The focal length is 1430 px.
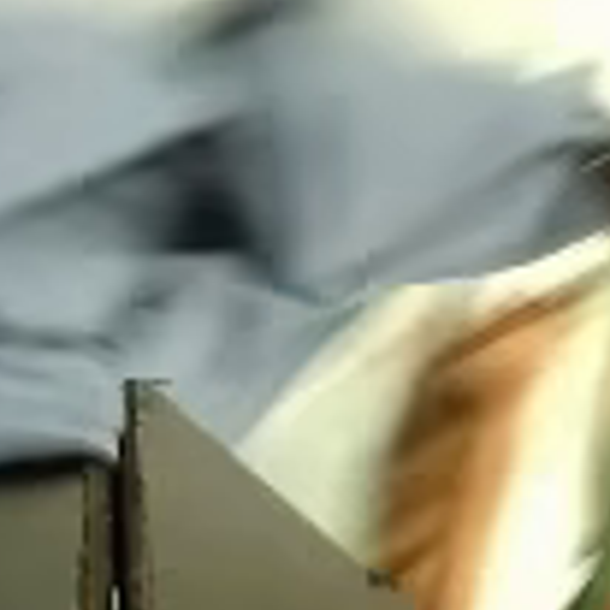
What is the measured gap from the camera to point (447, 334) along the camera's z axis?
2.506 feet

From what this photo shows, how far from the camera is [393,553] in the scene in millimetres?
733

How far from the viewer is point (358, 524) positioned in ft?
2.288

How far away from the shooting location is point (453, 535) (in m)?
0.763

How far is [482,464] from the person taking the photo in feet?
2.524

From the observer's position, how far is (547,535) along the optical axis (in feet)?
3.605

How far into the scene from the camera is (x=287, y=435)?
58.1 cm

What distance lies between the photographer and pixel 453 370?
2.511ft

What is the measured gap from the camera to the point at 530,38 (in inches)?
29.73
